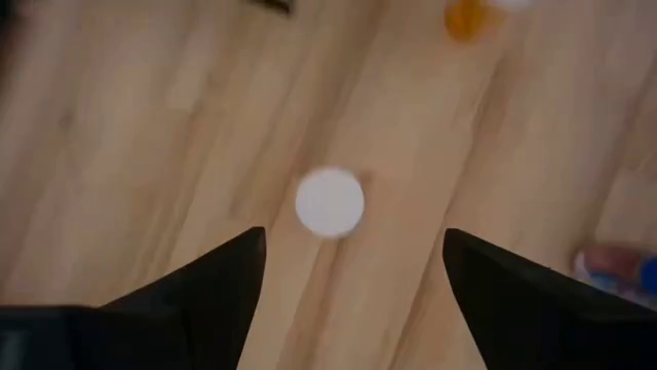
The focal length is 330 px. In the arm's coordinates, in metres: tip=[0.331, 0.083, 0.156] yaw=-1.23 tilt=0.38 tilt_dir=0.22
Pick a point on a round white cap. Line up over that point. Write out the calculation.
Round white cap: pixel (330, 191)
Spot straight below the gripper: (339, 223)
Gap right in the picture ≈ -0.006 m
Gap up in the picture ≈ 0.020 m
Picture right, in the arm's axes = (cos(yaw), sin(yaw)) = (cos(-1.23), sin(-1.23)) = (0.334, -0.942)
Picture up, in the arm's axes = (-sin(yaw), cos(yaw)) = (0.942, 0.334)
Move = gap right * picture right + gap up * picture up = -0.006 * (0.334, -0.942) + 0.020 * (0.942, 0.334) = (0.017, 0.012) m
New position = tip + move = (0.331, 0.083) + (0.017, 0.012) = (0.348, 0.095) m
Distance to move = sqrt(0.017^2 + 0.012^2) = 0.021 m
Lined up before the move (within 0.02 m)? 0.021 >= 0.02, so no
